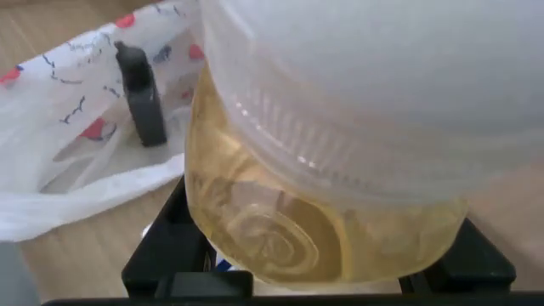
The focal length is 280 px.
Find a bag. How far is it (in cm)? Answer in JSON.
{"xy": [78, 166], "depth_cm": 33.5}
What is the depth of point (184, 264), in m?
0.072
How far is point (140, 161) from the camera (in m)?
0.360
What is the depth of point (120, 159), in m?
0.357
